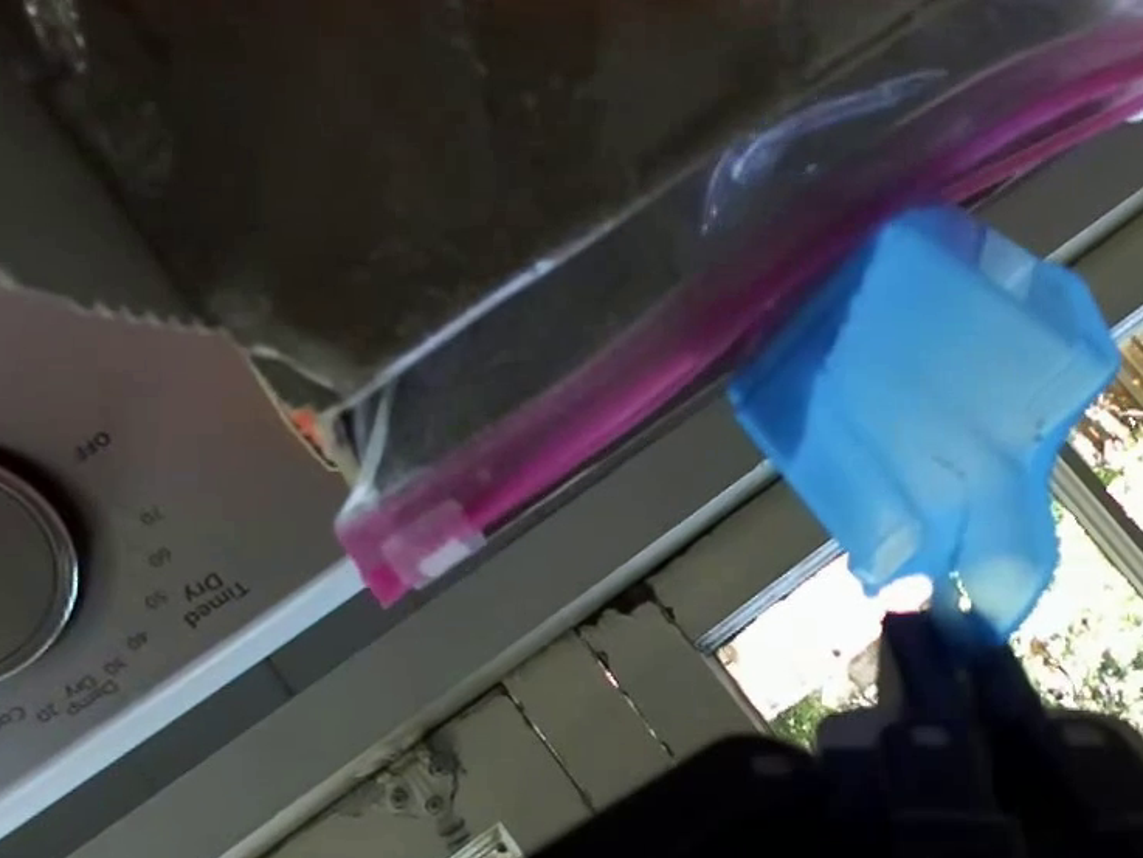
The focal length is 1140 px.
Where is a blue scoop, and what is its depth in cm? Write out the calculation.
Location: (928, 377)
Endpoints: (839, 542), (1081, 284)
Span in the image = √((1081 - 839)² + (542 - 284)²) = 354 px
Physical span ≈ 4.8 cm
Distance = focal length × physical span / span in the image = 1140 × 4.8 / 354 = 15.5 cm
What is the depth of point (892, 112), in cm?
19.4
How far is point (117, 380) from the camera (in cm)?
33.2
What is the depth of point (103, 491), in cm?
33.6
